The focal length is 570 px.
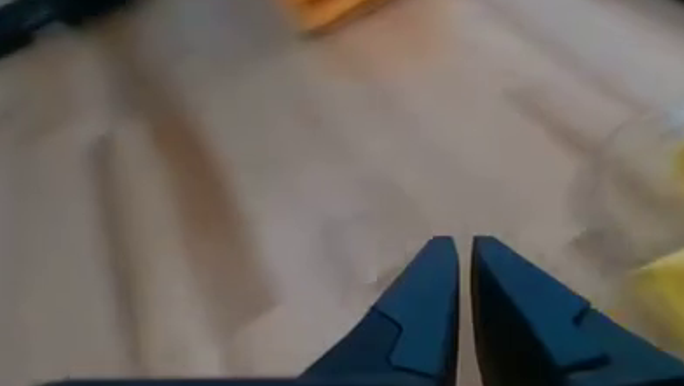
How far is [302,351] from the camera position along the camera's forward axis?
288 millimetres

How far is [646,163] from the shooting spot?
0.29 metres

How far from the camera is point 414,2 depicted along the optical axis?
1.477 feet

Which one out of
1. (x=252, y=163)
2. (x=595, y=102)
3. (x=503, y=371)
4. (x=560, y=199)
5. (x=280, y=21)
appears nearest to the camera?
(x=503, y=371)

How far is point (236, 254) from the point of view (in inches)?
13.49

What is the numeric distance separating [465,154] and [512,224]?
0.192 feet

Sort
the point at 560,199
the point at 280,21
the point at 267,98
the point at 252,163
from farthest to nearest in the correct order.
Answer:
the point at 280,21 > the point at 267,98 > the point at 252,163 > the point at 560,199

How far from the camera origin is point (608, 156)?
29.8 centimetres

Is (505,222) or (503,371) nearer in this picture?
(503,371)

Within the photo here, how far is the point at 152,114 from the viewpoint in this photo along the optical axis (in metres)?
0.46

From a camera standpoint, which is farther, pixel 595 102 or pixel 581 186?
pixel 595 102

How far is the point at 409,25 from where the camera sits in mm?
431

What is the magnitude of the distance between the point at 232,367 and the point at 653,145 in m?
0.25

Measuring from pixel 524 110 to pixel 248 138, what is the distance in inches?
7.44

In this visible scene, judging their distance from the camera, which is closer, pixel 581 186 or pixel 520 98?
pixel 581 186

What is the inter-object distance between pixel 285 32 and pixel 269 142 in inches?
5.13

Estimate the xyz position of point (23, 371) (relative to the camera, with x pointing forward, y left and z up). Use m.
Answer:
(0.339, 0.173, -0.097)

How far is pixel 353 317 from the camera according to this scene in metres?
0.29

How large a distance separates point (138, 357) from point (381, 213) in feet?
0.49

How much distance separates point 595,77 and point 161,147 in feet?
1.00

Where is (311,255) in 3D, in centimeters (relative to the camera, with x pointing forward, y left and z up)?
(32.4, 1.6, -3.5)

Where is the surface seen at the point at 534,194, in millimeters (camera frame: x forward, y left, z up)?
(299, -105, -1)

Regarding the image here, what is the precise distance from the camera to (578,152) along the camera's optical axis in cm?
30.6
